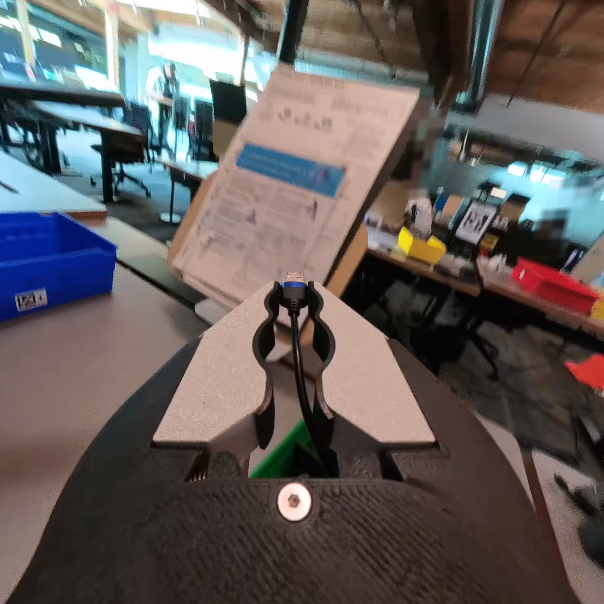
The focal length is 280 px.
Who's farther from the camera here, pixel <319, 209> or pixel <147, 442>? pixel <319, 209>
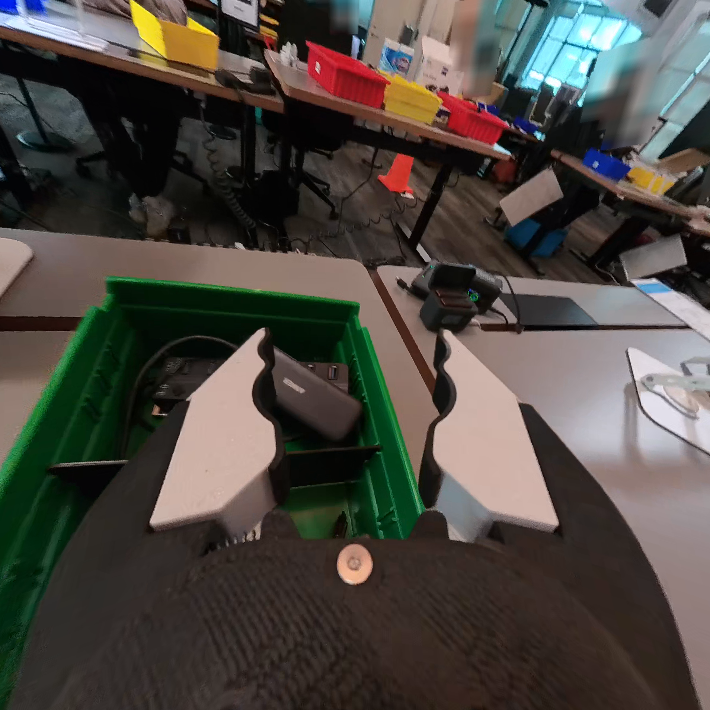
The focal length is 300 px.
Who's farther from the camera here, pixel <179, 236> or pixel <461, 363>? pixel <179, 236>
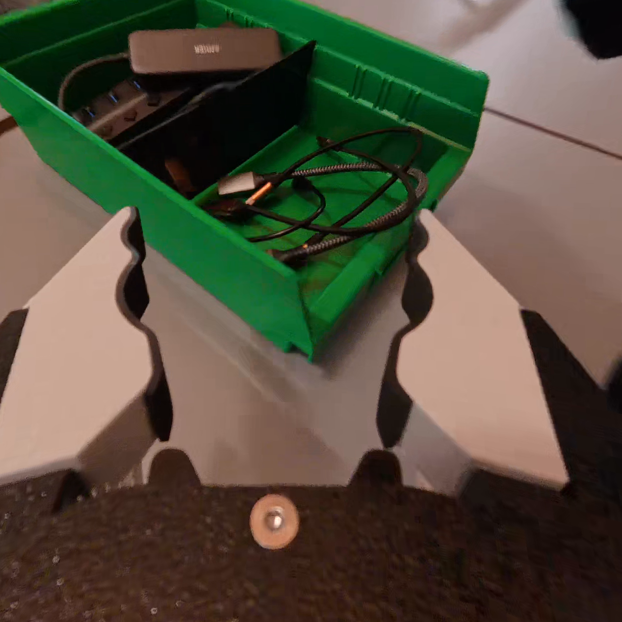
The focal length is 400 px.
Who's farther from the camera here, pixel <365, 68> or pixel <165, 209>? pixel <365, 68>
